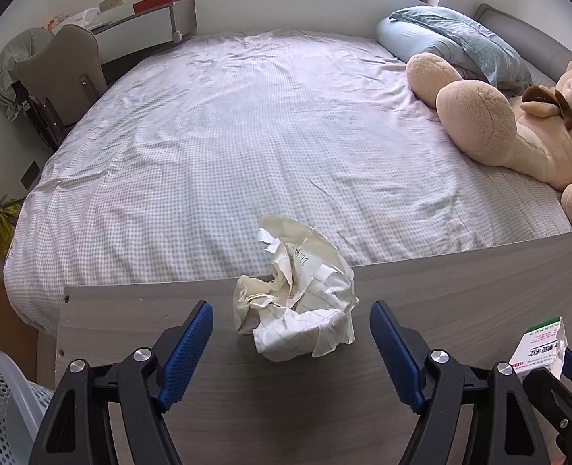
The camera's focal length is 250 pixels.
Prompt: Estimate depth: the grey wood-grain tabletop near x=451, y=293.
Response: 16.2 cm

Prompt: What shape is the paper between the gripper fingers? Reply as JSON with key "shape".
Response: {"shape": "irregular crumpled ball"}

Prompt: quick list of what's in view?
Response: A crumpled piece of paper, a wood-grain surface, a bed with a white cover, pillows, a plush toy, a chair and black gripper fingers.

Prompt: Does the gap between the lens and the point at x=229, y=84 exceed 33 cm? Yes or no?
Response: yes

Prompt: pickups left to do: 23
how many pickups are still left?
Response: There are 23 pickups left.

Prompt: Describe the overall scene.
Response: This looks like a bedroom, with a grey wood-grain surface in front of a bed. Something pale and crumpled sits on the surface near the black gripper fingers. A beige plush toy and bluish pillows are on the far right of the bed.

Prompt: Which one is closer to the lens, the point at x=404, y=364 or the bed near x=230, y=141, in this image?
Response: the point at x=404, y=364

